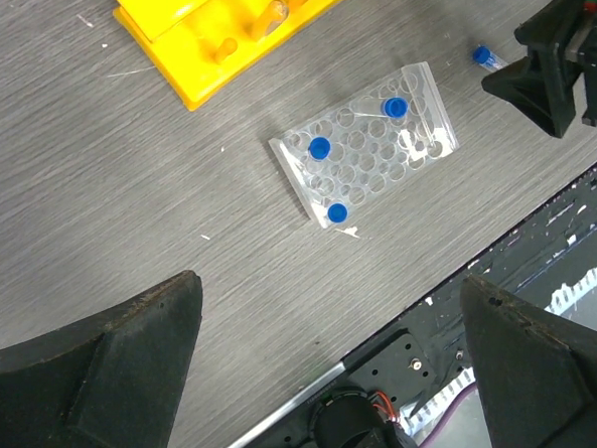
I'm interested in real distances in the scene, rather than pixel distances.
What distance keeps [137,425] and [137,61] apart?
0.885 feet

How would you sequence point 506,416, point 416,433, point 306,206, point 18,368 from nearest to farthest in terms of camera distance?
point 18,368 < point 506,416 < point 306,206 < point 416,433

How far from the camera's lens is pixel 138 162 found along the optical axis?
32.5 cm

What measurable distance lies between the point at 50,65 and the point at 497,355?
318mm

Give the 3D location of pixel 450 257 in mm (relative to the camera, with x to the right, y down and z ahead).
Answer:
(148, 32, 410)

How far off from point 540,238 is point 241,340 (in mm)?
316

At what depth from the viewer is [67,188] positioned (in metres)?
0.318

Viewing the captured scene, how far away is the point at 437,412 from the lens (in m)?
0.445

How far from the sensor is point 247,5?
0.305 metres

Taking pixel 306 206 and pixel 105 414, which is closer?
pixel 105 414

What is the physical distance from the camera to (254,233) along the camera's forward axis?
0.358 metres

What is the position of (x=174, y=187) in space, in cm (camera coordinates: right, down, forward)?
(-9.2, -2.7, 33.5)

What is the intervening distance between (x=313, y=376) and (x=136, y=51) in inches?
11.93

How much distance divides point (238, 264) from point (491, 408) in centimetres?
26.8

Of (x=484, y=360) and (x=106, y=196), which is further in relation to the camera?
(x=106, y=196)

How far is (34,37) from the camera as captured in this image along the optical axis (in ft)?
0.963

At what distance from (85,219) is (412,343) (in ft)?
0.986

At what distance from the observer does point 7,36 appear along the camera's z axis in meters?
0.290

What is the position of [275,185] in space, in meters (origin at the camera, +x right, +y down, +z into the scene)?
(-0.018, -0.031, 0.354)

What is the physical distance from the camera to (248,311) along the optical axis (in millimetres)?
372

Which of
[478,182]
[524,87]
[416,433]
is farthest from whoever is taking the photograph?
[416,433]

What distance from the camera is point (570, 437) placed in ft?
0.244

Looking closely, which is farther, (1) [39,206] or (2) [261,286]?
(2) [261,286]
